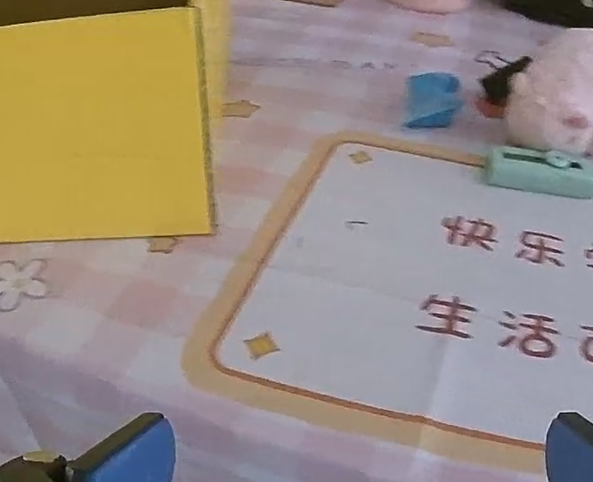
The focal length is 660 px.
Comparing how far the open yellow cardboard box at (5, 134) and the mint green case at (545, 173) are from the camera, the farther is the mint green case.
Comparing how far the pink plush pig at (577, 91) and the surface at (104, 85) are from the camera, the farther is the pink plush pig at (577, 91).
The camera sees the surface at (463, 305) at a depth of 11.7 inches.
